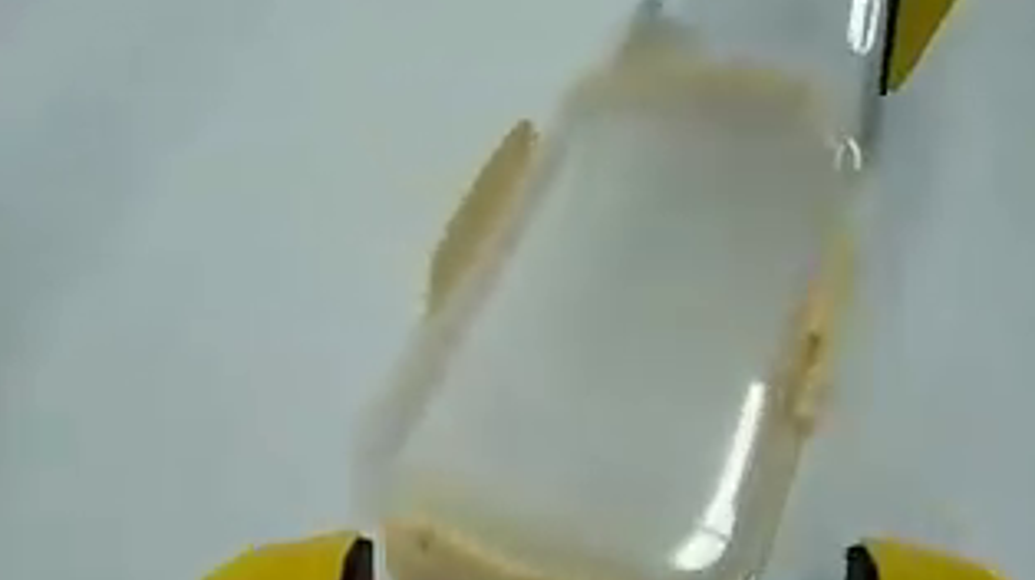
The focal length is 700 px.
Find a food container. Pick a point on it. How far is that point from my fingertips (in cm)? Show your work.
Where the fingertips would meet: at (601, 495), depth ≈ 12.4 cm
Food container: at (598, 413), depth ≈ 18.4 cm
Forward = object depth − fingertip depth = 18.4 − 12.4 = 6.0 cm
Right of the fingertips ≈ -0.2 cm
Down from the fingertips ≈ 0.0 cm
Straight-line distance = √(forward² + right² + down²) = √(6.0² + (-0.2)² + 0.0²) = 6.0 cm
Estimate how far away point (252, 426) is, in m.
0.182
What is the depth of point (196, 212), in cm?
23.6
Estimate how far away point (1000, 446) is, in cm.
17.0
